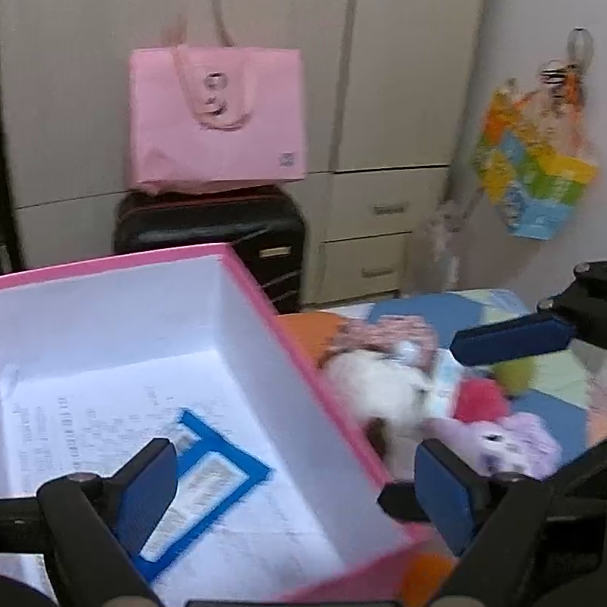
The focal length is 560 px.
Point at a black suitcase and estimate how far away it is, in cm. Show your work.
Location: (261, 223)
Edges: (127, 194), (303, 258)
Apparent size = √((303 - 127)² + (258 - 194)²) = 187 px
Physical size ≈ 36.4 cm
Distance from the camera = focal length × physical size / apparent size = 560 × 36.4 / 187 = 109.0 cm
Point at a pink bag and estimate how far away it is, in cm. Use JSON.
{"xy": [215, 116], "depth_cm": 95.1}
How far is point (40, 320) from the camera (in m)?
0.405
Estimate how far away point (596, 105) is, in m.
0.890
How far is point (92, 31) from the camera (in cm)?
87.1
